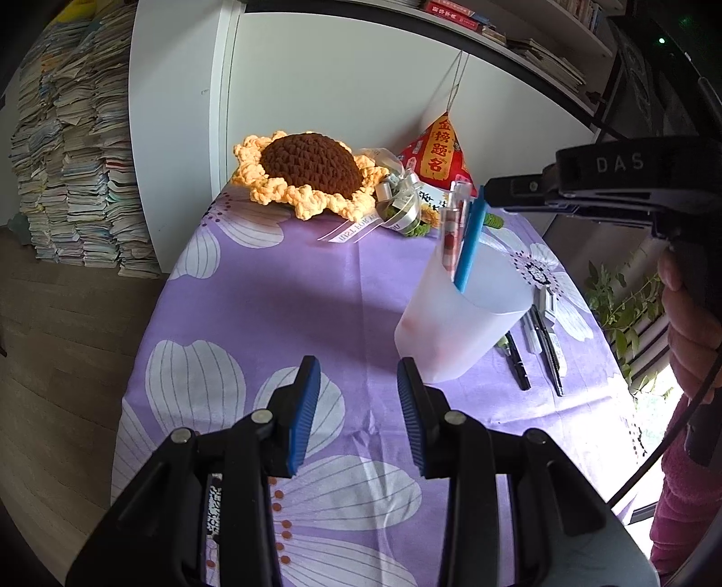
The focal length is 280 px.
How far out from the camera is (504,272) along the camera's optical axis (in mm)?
189

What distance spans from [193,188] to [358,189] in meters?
0.491

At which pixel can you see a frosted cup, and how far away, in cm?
[456,325], 16.1 cm

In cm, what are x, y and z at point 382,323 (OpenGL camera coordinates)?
(1.8, -2.5, -24.4)

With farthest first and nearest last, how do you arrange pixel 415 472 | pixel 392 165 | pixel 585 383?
pixel 392 165 → pixel 585 383 → pixel 415 472

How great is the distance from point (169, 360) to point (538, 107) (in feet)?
2.995

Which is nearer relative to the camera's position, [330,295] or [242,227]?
[330,295]

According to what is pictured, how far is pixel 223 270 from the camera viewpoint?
0.800 ft

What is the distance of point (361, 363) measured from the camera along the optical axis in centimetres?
21.2

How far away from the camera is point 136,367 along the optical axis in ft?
0.508

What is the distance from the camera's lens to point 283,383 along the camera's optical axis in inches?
7.26

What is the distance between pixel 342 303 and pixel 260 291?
0.075 m

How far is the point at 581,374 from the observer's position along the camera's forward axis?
256mm

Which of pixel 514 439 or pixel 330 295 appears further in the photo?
pixel 330 295

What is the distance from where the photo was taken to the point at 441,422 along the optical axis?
0.078m

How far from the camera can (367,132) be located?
58.1cm

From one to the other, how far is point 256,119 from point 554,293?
69.0cm

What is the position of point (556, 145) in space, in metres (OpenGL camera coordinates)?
(0.590, 0.454, -0.595)
